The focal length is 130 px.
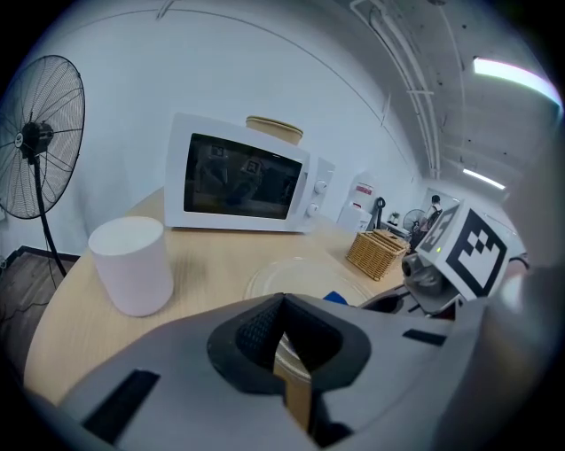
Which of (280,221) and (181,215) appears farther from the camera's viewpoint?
(280,221)

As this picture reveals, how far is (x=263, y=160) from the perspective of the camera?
0.973ft

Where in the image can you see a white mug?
[135, 265]

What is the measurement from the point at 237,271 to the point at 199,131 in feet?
0.92

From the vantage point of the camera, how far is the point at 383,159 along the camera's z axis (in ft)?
5.55

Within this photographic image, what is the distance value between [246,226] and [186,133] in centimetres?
25.4

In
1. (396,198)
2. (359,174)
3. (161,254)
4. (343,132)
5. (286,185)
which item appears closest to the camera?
(161,254)

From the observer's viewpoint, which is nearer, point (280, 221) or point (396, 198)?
point (280, 221)

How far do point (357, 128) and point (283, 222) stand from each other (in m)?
1.64

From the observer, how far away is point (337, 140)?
119.9cm

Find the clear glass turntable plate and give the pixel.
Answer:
[305, 281]

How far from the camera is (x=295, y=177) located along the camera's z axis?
353 millimetres

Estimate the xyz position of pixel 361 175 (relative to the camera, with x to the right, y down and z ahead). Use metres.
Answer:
(0.992, -0.628, 1.492)

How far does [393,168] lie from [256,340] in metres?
2.99

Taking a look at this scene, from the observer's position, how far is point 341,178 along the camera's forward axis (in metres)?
1.44

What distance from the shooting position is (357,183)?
1.51m

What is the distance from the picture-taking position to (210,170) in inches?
10.02

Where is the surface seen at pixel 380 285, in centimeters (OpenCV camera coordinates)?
(26.0, 16.1, 29.3)

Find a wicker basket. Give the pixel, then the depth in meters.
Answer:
(380, 251), 0.310 meters

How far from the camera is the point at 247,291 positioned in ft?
0.62
